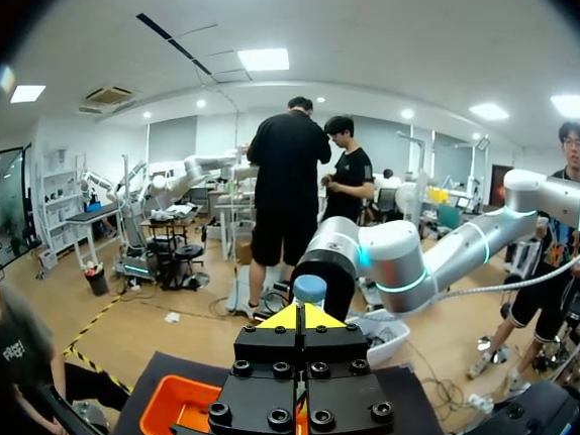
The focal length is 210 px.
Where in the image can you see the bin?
(173,412)

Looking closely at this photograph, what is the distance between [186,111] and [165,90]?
4.736 ft

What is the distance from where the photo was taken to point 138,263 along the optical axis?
6.165 ft

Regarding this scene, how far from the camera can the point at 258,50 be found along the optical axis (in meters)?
1.874

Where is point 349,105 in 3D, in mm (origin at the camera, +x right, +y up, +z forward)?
(1165, 2277, 3792)

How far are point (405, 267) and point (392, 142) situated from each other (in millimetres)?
5242

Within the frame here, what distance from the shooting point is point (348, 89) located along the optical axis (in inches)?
112.96

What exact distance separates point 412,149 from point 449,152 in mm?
1278

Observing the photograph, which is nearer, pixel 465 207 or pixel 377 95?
pixel 377 95

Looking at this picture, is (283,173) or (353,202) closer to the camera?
(283,173)

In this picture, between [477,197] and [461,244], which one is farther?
[477,197]

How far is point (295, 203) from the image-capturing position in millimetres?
1258

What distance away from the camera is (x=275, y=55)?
1.988 meters

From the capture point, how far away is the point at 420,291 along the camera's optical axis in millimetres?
311

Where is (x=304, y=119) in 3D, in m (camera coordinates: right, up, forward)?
(0.084, 0.591, 1.196)

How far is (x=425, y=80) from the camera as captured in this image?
6.802 feet

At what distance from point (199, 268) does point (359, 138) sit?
14.113ft

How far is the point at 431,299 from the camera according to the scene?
1.035 feet
